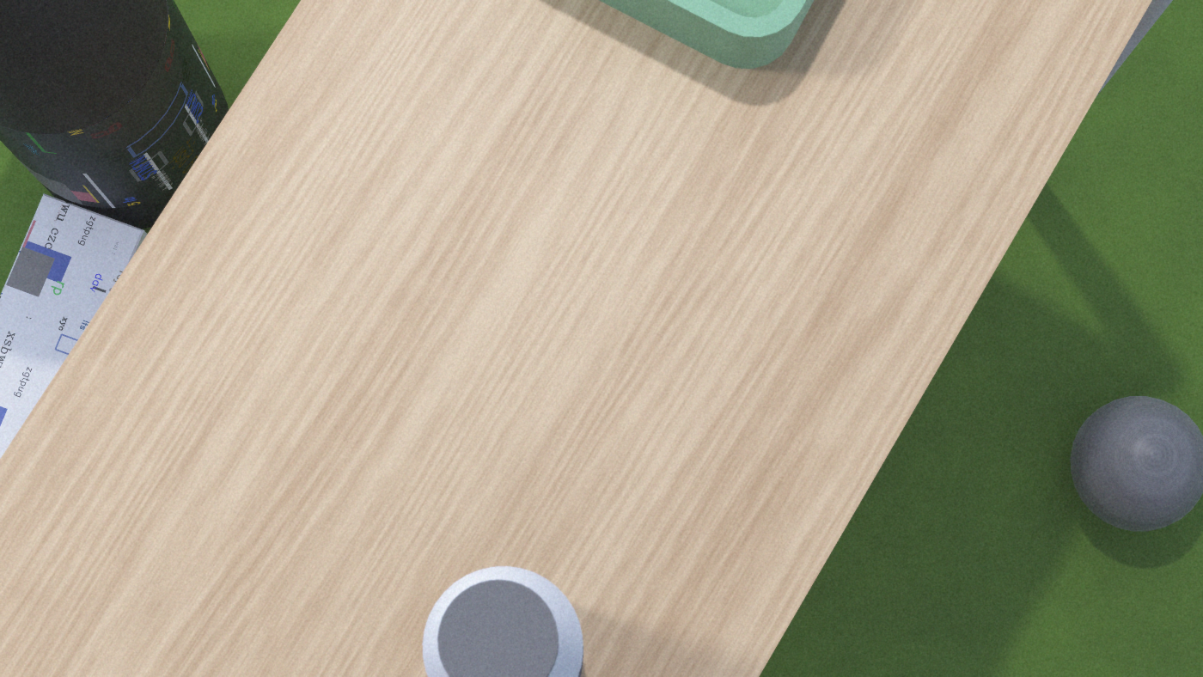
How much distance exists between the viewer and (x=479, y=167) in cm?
70.1

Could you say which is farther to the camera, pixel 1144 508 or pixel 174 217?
pixel 1144 508

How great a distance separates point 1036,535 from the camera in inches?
37.76

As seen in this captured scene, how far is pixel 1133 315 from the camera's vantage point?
0.977 m

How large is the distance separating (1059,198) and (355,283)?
0.407 meters

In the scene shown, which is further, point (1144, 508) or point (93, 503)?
point (1144, 508)

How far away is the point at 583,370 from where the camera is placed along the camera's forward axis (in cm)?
68.9

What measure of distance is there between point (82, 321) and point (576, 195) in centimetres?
31.5

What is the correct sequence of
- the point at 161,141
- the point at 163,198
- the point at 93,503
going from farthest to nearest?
the point at 163,198 → the point at 161,141 → the point at 93,503

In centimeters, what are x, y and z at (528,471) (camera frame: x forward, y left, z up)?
(68.4, 2.2, -4.1)

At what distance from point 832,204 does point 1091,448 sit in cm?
27.2

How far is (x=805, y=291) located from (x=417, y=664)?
0.165 metres

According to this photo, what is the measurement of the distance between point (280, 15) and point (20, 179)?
13.6cm

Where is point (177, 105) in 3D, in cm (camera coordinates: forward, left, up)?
(87.9, 16.7, 9.2)

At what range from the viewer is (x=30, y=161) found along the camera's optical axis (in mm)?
883

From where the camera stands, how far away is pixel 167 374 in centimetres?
68.8

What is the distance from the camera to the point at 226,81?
99.2 centimetres

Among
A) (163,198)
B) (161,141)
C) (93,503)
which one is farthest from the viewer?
(163,198)

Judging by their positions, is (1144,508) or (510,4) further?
(1144,508)

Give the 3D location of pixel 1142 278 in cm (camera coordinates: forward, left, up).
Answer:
(98.0, -23.7, 2.6)

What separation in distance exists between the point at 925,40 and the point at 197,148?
0.352 m

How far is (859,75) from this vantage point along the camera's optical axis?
2.321 ft

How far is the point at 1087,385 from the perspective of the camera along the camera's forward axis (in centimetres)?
97.1
